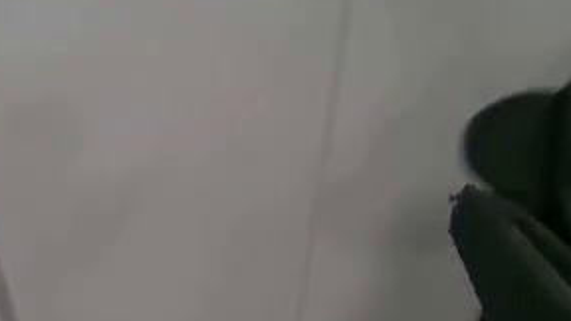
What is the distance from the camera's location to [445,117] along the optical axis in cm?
40.2

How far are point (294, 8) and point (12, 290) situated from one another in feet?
0.60

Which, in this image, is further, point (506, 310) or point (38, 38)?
point (38, 38)

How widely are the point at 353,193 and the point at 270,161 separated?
7.5cm

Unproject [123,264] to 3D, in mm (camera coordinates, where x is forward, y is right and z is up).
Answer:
(320, -84, -53)

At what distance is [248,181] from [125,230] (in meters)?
0.07

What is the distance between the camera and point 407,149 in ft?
1.31

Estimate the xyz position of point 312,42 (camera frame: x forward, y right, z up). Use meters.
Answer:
(0.316, 0.010, 0.055)

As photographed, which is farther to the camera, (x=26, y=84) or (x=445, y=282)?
(x=445, y=282)

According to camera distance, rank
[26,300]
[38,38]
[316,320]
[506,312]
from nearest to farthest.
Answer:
[506,312]
[38,38]
[26,300]
[316,320]

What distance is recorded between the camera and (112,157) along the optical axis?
0.922 ft

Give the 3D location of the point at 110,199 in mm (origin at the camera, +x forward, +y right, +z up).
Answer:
(293, -83, -18)

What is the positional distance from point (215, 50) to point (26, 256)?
12.7cm

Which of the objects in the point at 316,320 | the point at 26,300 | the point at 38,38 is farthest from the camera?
the point at 316,320

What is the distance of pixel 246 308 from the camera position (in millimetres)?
402

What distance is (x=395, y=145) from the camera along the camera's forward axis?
0.39 meters

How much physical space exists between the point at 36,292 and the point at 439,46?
0.25m

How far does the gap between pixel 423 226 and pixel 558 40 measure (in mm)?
137

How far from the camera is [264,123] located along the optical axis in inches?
12.79

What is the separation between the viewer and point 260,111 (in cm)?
31.9

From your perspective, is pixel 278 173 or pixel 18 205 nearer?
pixel 18 205

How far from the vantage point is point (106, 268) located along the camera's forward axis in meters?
0.31

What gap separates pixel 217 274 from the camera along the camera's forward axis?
0.37 meters
